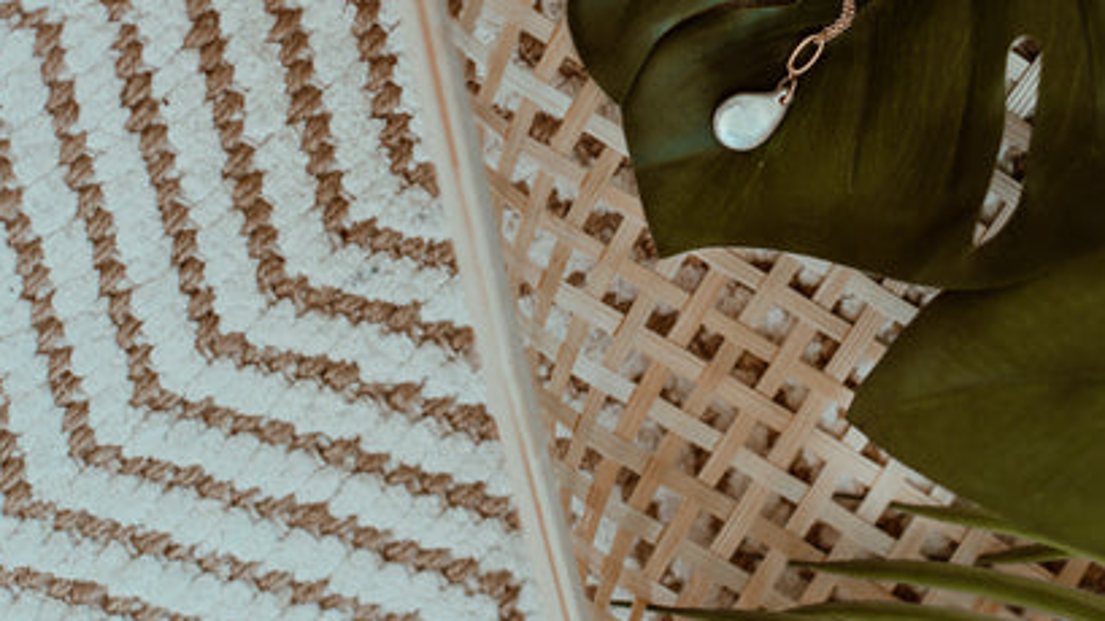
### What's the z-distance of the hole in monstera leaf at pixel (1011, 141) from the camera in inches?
In this image, the depth of the hole in monstera leaf at pixel (1011, 141) is roughly 22.5 inches.

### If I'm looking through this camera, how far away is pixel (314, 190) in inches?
Pixel (314, 190) sits 28.3 inches from the camera.

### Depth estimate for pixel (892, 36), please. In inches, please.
Pixel (892, 36) is at a depth of 22.0 inches.

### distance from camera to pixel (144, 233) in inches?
The z-distance from the camera to pixel (144, 233) is 28.3 inches.

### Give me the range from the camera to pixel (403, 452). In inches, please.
Looking through the camera, pixel (403, 452) is about 28.7 inches away.

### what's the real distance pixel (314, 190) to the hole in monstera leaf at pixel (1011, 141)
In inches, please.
Straight-line distance, pixel (314, 190) to the hole in monstera leaf at pixel (1011, 141): 10.5 inches.

